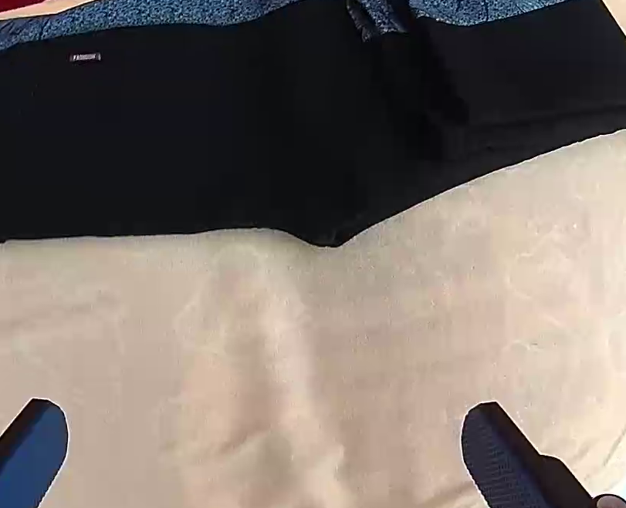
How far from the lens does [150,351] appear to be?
263mm

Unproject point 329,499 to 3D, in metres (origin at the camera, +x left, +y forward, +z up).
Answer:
(-0.013, 0.262, -0.148)

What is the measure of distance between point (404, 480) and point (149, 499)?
6.10 inches

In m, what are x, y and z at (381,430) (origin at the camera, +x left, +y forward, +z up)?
(-0.043, 0.271, -0.105)

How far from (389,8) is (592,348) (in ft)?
0.895

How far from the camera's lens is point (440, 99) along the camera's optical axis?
10.70 inches

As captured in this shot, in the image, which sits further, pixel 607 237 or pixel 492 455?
pixel 607 237

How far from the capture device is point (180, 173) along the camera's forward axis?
0.919 ft

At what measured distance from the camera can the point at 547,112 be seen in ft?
0.903

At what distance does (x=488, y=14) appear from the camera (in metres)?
0.294

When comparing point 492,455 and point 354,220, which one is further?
point 354,220

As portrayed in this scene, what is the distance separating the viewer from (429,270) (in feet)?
0.948

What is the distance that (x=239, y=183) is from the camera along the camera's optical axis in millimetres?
283

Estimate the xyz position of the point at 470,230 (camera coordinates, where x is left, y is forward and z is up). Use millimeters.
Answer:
(-101, 295, 15)

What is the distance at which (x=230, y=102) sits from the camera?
29.4cm

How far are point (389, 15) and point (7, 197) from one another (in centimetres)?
28.4

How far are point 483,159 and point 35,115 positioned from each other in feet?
0.964

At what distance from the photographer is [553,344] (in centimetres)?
28.4

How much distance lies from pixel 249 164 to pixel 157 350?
0.124m

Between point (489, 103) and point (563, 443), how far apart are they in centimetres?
22.7
